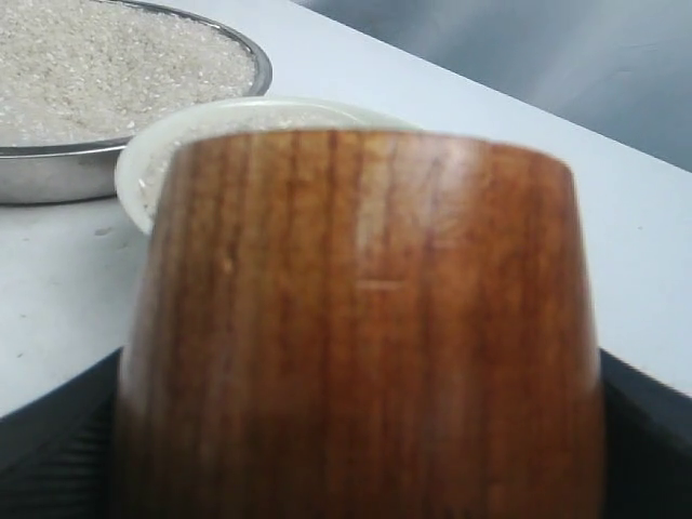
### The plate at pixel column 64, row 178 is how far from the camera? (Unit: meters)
Maybe 0.22 meters.

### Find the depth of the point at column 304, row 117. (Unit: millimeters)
The depth is 230 millimeters.

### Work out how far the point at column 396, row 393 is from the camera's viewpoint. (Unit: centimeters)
It's about 6 centimeters away.

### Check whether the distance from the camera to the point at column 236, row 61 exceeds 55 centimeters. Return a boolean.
False

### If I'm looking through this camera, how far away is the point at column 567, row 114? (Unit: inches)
Maybe 23 inches.

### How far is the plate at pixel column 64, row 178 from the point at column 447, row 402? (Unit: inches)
About 8 inches apart.

